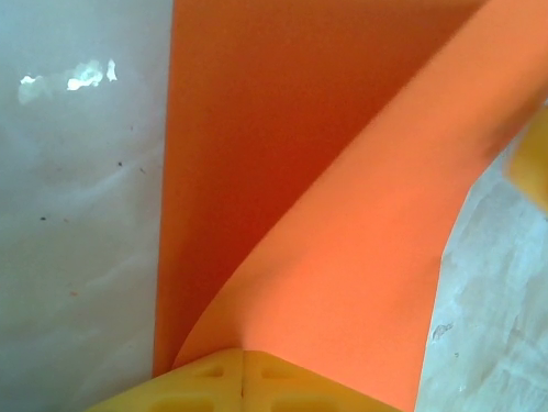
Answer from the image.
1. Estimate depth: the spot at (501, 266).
~7.0 inches
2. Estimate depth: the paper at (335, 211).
~4.0 inches
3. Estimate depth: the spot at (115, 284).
~2.7 inches
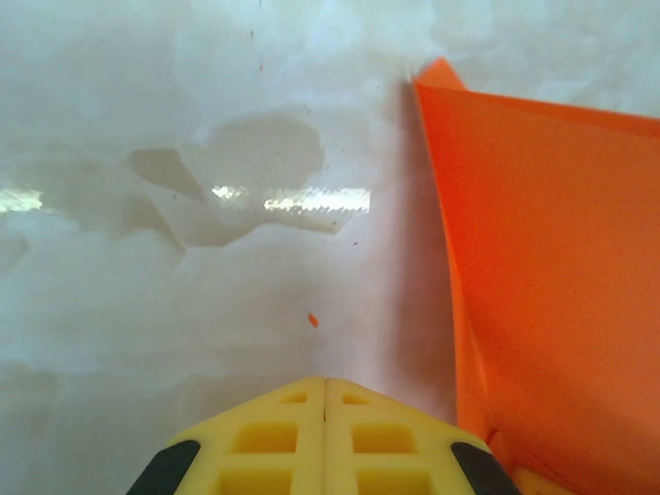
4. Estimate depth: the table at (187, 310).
~3.4 inches
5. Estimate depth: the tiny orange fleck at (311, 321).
~3.8 inches
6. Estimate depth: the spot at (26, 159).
~2.7 inches
